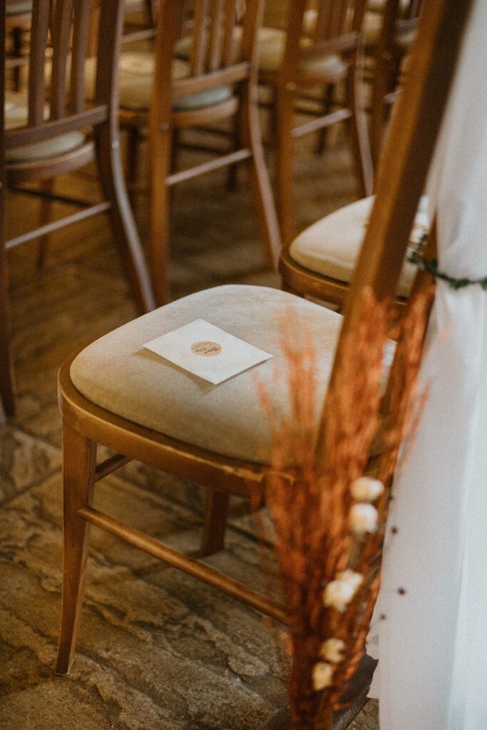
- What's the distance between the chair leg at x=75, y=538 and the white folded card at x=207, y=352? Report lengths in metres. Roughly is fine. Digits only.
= 0.4
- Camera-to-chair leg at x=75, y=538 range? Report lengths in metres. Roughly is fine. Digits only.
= 1.8
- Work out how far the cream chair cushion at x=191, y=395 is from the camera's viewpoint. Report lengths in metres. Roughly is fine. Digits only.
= 1.7
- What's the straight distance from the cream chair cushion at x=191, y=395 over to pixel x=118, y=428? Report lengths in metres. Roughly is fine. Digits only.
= 0.1
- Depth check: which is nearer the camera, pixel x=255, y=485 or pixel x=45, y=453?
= pixel x=255, y=485
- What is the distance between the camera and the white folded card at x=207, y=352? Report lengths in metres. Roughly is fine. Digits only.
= 1.8
